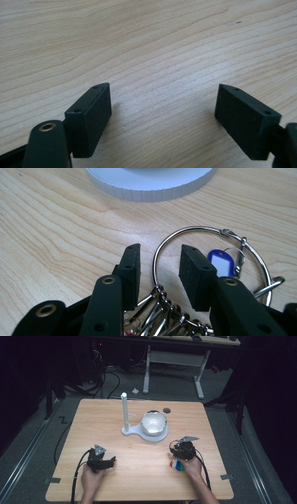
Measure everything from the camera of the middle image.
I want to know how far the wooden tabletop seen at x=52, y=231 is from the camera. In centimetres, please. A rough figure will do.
15 centimetres
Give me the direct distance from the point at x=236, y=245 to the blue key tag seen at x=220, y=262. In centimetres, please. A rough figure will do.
3 centimetres
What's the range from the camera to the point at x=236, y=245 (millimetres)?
131 millimetres
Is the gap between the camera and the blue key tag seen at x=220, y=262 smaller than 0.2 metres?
yes
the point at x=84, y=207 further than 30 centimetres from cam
no
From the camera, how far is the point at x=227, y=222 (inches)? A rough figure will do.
6 inches
